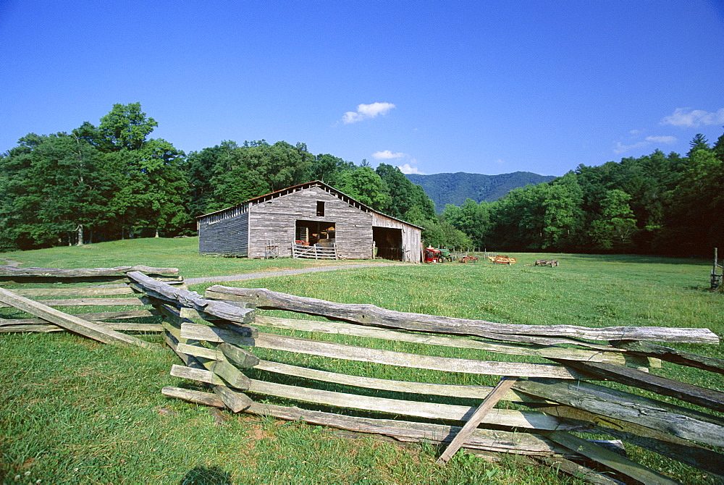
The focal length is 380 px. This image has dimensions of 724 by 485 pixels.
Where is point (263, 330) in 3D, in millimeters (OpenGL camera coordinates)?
(-2185, -1960, -8438)

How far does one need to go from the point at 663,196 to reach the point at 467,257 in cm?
3971

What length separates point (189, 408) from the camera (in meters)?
4.88

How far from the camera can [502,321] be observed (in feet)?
33.8

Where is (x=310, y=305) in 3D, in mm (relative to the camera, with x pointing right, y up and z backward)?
(-572, -702, -4246)

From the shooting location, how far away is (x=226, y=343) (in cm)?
463

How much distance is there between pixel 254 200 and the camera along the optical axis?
32.7 meters

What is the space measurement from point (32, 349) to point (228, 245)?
3152 cm

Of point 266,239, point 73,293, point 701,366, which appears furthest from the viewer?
point 266,239

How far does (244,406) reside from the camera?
4613 millimetres

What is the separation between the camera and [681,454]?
11.1 ft

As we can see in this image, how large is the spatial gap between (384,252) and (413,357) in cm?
3987

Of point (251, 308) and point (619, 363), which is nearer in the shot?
point (619, 363)

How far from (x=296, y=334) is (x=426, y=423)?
4.65 meters

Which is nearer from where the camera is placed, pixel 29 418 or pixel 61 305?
pixel 29 418

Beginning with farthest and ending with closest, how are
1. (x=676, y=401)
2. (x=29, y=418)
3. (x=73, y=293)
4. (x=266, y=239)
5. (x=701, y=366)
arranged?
1. (x=266, y=239)
2. (x=73, y=293)
3. (x=676, y=401)
4. (x=29, y=418)
5. (x=701, y=366)

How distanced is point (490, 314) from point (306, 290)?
6.20 metres

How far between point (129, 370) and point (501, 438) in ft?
17.3

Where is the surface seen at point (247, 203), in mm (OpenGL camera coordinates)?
(-9932, 3415, -32781)

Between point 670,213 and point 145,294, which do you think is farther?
point 670,213

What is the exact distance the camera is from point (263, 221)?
109 feet

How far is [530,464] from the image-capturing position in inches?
156

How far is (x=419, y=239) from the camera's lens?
4066 centimetres
